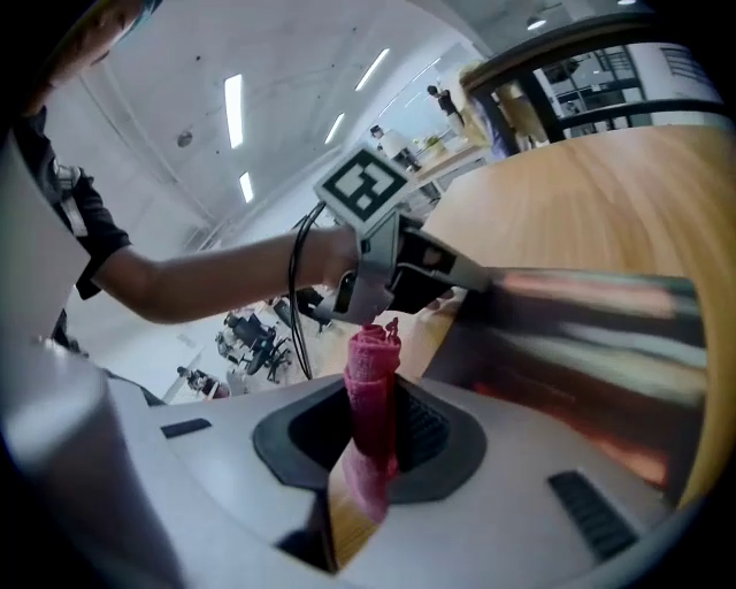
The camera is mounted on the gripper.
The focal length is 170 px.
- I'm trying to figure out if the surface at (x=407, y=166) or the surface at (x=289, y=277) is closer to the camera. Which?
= surface at (x=289, y=277)
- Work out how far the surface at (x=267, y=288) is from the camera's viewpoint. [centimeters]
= 15.6
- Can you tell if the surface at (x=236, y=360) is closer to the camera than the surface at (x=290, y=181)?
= Yes.
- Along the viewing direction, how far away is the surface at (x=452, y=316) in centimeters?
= 19.3
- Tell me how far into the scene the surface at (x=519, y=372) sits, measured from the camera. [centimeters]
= 10.6
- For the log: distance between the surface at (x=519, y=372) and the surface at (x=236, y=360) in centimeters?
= 376.7
